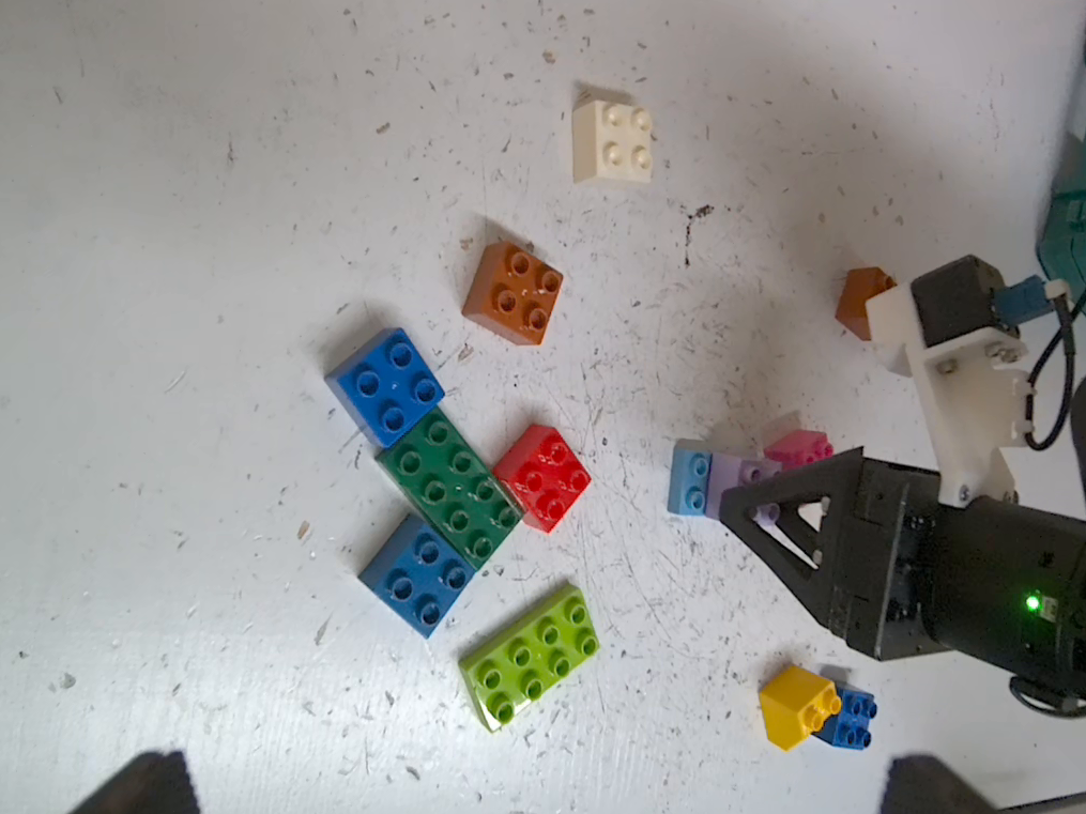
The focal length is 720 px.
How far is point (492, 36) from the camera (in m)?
0.31
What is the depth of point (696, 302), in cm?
37.3
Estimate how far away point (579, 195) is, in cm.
33.4
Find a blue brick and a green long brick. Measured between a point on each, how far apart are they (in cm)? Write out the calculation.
Blue brick: pixel (387, 385), depth ≈ 26.9 cm
Green long brick: pixel (430, 461), depth ≈ 28.9 cm
Gap across the image ≈ 3.2 cm
Depth gap = 28.9 - 26.9 = 2.0 cm
Straight-line distance = sqrt(gap across the image^2 + depth gap^2) = sqrt(3.2^2 + 2.0^2) = 3.8 cm
